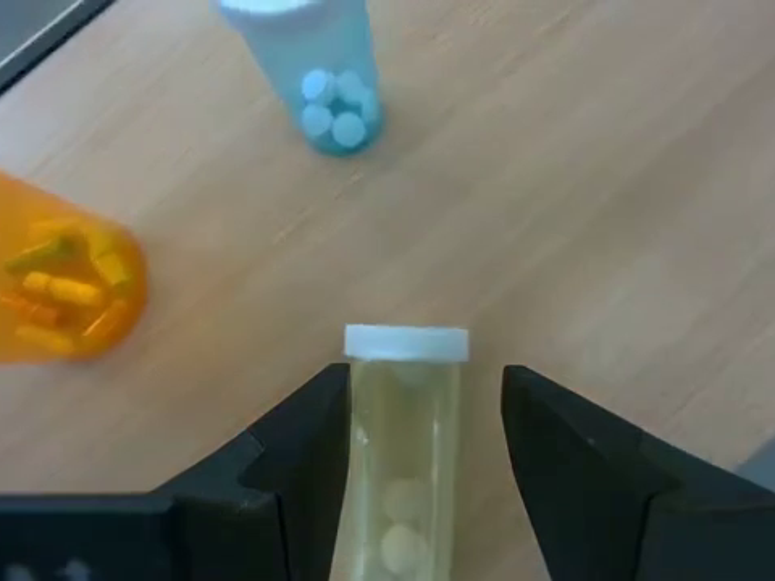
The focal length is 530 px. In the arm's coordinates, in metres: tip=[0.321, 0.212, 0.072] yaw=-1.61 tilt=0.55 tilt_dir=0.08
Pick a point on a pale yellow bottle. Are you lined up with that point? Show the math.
Pale yellow bottle: at (399, 460)
Where the gripper would land: (428, 388)
Gap right in the picture ~ -0.006 m
Gap up in the picture ~ -0.017 m
Picture right, in the arm's axes = (cos(yaw), sin(yaw)) = (cos(-1.61), sin(-1.61)) = (-0.039, -0.999)
Picture up, in the arm's axes = (-sin(yaw), cos(yaw)) = (0.999, -0.039)
Move = gap right * picture right + gap up * picture up = -0.006 * (-0.039, -0.999) + (-0.017) * (0.999, -0.039) = (-0.017, 0.007) m
Target = tip + move = (0.321, 0.212) + (-0.017, 0.007) = (0.304, 0.219) m
Length of the move = sqrt((-0.017)**2 + 0.007**2) = 0.018 m
Lined up (within 0.02 m)? 0.018 < 0.02, so yes
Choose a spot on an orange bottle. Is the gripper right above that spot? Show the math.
Orange bottle: at (13, 291)
Where the gripper would land: (428, 388)
Gap right in the picture ~ -0.079 m
Gap up in the picture ~ 0.018 m
Picture right, in the arm's axes = (cos(yaw), sin(yaw)) = (cos(-1.61), sin(-1.61)) = (-0.039, -0.999)
Picture up, in the arm's axes = (-sin(yaw), cos(yaw)) = (0.999, -0.039)
Move = gap right * picture right + gap up * picture up = -0.079 * (-0.039, -0.999) + 0.018 * (0.999, -0.039) = (0.021, 0.078) m
Target = tip + move = (0.321, 0.212) + (0.021, 0.078) = (0.342, 0.290) m
Length of the move = sqrt(0.021**2 + 0.078**2) = 0.081 m
Lined up (within 0.02 m)? 0.081 >= 0.02, so no
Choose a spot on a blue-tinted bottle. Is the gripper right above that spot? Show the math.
Blue-tinted bottle: at (320, 73)
Where the gripper would land: (428, 388)
Gap right in the picture ~ -0.019 m
Gap up in the picture ~ 0.060 m
Picture right, in the arm's axes = (cos(yaw), sin(yaw)) = (cos(-1.61), sin(-1.61)) = (-0.039, -0.999)
Picture up, in the arm's axes = (-sin(yaw), cos(yaw)) = (0.999, -0.039)
Move = gap right * picture right + gap up * picture up = -0.019 * (-0.039, -0.999) + 0.060 * (0.999, -0.039) = (0.061, 0.017) m
Target = tip + move = (0.321, 0.212) + (0.061, 0.017) = (0.382, 0.229) m
Length of the move = sqrt(0.061**2 + 0.017**2) = 0.063 m
Lined up (within 0.02 m)? 0.063 >= 0.02, so no
